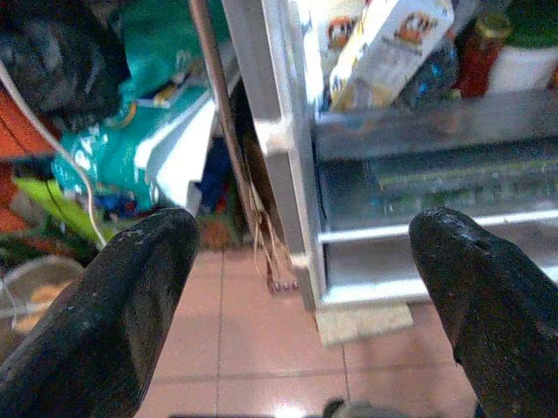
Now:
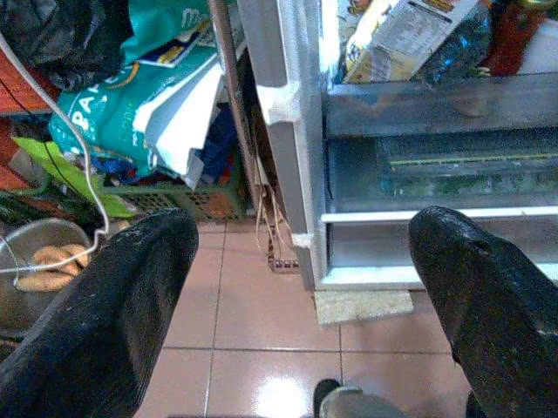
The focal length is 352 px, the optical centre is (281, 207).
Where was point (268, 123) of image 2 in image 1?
[265, 152]
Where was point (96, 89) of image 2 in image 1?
[96, 128]
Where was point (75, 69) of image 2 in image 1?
[76, 111]
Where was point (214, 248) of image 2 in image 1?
[213, 276]
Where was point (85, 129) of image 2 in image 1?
[88, 167]
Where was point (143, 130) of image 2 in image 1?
[144, 165]
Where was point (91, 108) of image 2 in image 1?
[92, 147]
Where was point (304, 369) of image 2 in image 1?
[311, 391]
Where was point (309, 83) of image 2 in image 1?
[299, 114]
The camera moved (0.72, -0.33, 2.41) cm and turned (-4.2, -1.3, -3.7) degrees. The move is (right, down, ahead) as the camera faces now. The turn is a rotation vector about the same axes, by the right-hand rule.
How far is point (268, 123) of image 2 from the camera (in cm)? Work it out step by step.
In image 1: (265, 152)
Lens distortion: small
Without the rotation = (265, 152) rotated by (4.2, 1.3, 3.7) degrees = (277, 125)
Parallax in x = 277 - 268 = 9 px, too small to triangulate
Estimated depth ≈ 28.2 cm
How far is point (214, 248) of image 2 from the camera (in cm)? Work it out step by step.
In image 1: (213, 276)
Lens distortion: small
Without the rotation = (213, 276) rotated by (4.2, 1.3, 3.7) degrees = (219, 245)
Parallax in x = 219 - 214 = 5 px, too small to triangulate
Estimated depth ≈ 87.6 cm
